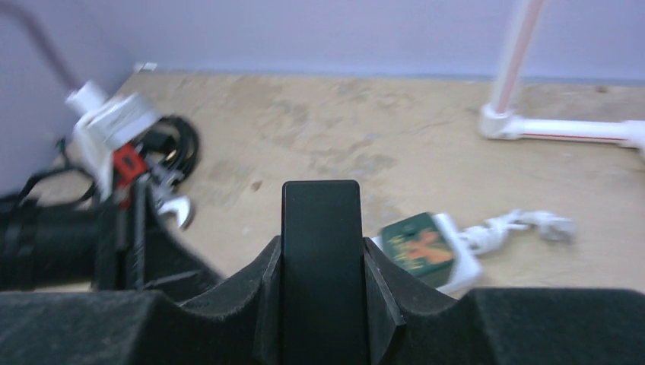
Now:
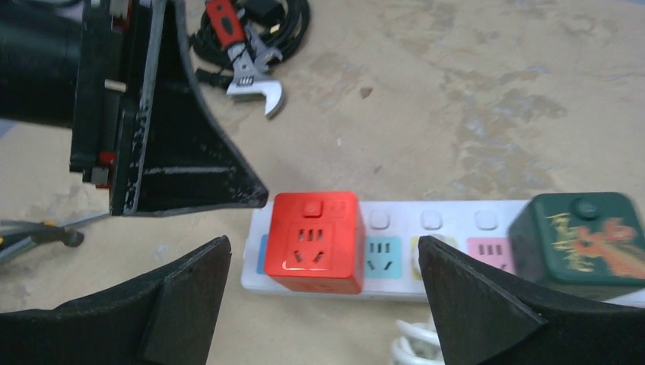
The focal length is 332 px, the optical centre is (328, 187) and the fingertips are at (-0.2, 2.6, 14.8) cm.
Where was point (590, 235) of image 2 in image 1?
[415, 244]
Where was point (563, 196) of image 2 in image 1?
[397, 224]
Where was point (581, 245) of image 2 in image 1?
[412, 252]
